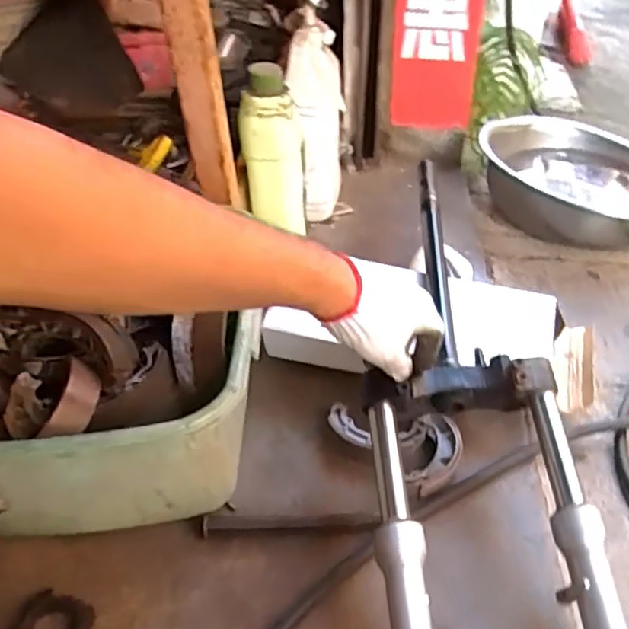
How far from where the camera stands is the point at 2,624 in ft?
1.71

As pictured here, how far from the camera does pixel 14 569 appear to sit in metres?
0.56

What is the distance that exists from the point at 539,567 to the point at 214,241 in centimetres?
41.5

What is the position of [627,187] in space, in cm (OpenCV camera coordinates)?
(56.1, -22.1, 108.1)

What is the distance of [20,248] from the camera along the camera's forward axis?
0.30 meters

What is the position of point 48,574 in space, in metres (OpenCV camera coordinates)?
(-0.240, 0.240, 0.558)

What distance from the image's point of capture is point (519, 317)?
721 millimetres

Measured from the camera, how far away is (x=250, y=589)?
20.60 inches

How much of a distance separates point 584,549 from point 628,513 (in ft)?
0.62

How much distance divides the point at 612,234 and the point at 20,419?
2.793ft

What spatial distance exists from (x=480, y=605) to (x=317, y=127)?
0.71 meters

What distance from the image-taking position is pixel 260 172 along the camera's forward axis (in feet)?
2.55

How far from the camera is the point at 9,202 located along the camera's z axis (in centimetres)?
28.9

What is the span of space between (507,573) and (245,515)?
0.26m

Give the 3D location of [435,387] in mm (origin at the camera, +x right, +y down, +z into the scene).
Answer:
(117, 72, 570)

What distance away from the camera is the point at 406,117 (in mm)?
1148

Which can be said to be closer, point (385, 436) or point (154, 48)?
point (385, 436)

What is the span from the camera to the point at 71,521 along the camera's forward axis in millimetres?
551

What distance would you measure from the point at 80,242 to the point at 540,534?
0.48 metres

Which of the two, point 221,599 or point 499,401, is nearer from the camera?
point 221,599

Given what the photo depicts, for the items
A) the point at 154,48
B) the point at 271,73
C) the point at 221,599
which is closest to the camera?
the point at 221,599

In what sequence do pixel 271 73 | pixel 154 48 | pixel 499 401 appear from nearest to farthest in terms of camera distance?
pixel 499 401
pixel 271 73
pixel 154 48
